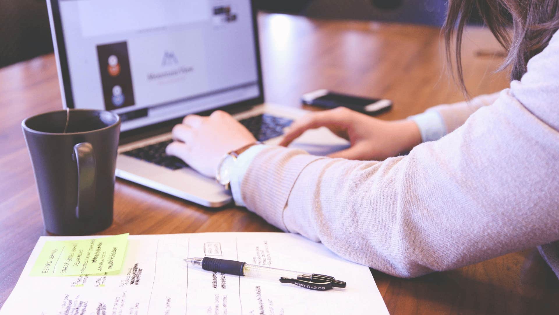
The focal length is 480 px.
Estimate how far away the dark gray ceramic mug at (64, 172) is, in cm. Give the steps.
Edges: (71, 109), (71, 236)
Real span across the view ≈ 14.1 cm
Apparent span = 236 - 109 = 127 px
Depth = focal length × real span / apparent span = 480 × 14.1 / 127 = 53.3 cm
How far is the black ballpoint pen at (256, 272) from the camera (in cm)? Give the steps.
Edges: (185, 261), (346, 286)
Real span across the view ≈ 16.3 cm
Apparent span = √((346 - 185)² + (286 - 261)²) = 163 px
Depth = focal length × real span / apparent span = 480 × 16.3 / 163 = 48.0 cm
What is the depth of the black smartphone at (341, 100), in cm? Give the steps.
Edges: (302, 95), (390, 110)
Real span across the view ≈ 21.3 cm
Apparent span = √((390 - 302)² + (110 - 95)²) = 89 px
Depth = focal length × real span / apparent span = 480 × 21.3 / 89 = 114.9 cm
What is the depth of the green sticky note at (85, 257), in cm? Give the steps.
Edges: (34, 262), (125, 254)
Real span across the view ≈ 9.4 cm
Apparent span = √((125 - 34)² + (262 - 254)²) = 91 px
Depth = focal length × real span / apparent span = 480 × 9.4 / 91 = 49.6 cm
